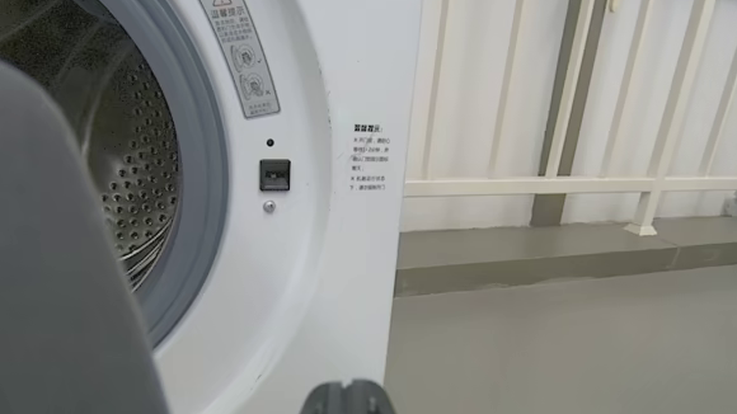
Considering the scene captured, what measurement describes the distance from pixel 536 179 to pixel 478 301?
0.36 meters

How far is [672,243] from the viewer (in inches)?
61.68

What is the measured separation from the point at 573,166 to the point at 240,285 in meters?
1.27

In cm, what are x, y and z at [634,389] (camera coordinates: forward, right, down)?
(105.5, 46.2, 31.6)

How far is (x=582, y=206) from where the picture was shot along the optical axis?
1.69 m

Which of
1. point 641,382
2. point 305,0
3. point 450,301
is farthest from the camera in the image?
point 450,301

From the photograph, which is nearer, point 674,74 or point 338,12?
point 338,12

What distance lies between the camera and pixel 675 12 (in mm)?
1436

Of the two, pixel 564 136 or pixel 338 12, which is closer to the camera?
pixel 338 12

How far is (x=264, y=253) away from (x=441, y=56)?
994mm

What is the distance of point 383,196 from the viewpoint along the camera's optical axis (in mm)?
451

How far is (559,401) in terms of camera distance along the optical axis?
1.00 metres

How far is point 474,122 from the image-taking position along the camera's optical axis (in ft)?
4.80

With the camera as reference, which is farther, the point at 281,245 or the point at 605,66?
the point at 605,66

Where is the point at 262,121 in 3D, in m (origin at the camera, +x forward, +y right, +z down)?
(0.417, -0.069, -0.054)

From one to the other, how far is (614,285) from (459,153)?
1.609 ft

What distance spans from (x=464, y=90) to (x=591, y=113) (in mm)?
319

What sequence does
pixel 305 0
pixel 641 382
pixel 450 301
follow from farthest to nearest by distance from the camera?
1. pixel 450 301
2. pixel 641 382
3. pixel 305 0

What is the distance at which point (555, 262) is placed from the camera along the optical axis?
1.47m

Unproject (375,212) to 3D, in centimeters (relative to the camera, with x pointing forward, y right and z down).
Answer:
(45.3, 0.5, 0.5)

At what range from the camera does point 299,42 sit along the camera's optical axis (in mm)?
404

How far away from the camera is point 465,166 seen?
4.901 feet

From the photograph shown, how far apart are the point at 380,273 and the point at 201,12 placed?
0.21 m
